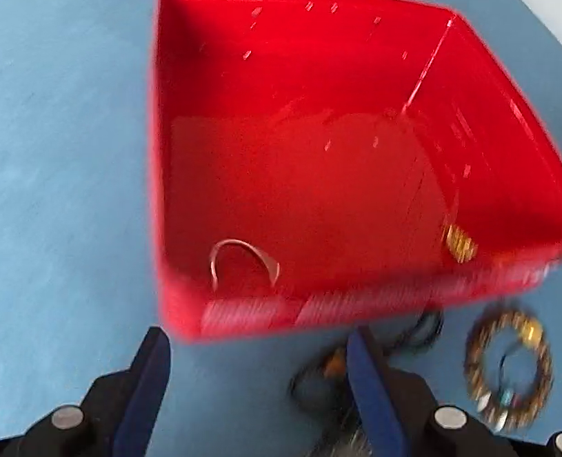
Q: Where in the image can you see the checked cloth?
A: I don't see any checked cloth in this image.
Q: What's the range from the camera to the red plastic box at (x=189, y=128)? In mm, please. Answer in a sentence.
A: The red plastic box at (x=189, y=128) has a depth from the camera of 275mm.
